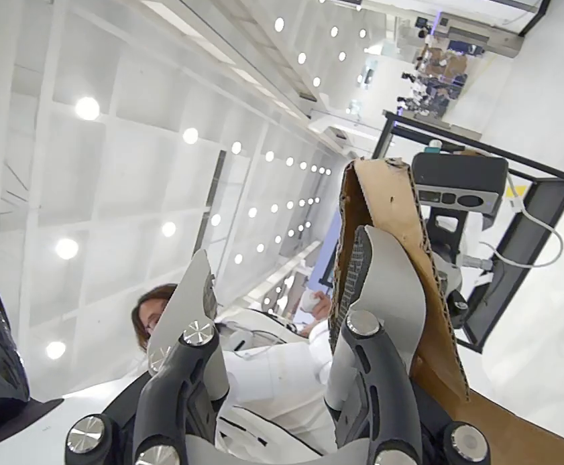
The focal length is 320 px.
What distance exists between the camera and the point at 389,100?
5971 mm

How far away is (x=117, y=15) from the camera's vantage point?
3007 mm

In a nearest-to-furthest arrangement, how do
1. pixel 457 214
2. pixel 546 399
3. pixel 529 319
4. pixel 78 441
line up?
pixel 78 441, pixel 457 214, pixel 546 399, pixel 529 319

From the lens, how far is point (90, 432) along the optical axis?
0.218 feet

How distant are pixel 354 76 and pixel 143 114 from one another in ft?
13.500

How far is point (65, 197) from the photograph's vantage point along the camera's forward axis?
3212mm

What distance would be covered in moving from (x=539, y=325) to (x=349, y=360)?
0.554 m

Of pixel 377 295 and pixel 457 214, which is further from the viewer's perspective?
pixel 457 214

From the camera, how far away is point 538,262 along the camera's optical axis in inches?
21.60

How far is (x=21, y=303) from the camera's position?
305.8 centimetres

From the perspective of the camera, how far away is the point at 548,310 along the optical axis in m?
0.463

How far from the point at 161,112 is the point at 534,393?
4.187 meters

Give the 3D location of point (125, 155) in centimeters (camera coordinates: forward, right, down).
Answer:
(363.4, -178.0, -84.2)

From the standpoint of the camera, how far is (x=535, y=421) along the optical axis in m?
0.385

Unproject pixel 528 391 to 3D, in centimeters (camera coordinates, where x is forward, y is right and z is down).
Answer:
(42.5, 35.9, 23.3)

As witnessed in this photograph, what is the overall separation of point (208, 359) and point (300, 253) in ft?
22.696

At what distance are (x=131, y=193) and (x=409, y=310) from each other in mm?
4232

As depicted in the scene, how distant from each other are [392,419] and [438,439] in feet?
0.046

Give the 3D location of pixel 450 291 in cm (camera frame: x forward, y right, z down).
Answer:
(26.0, 13.9, 5.1)

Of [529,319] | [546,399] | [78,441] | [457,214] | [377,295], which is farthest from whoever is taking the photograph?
[529,319]

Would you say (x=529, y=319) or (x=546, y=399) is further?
(x=529, y=319)

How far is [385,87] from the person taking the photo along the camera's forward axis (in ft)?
19.575

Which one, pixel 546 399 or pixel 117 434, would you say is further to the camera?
pixel 546 399
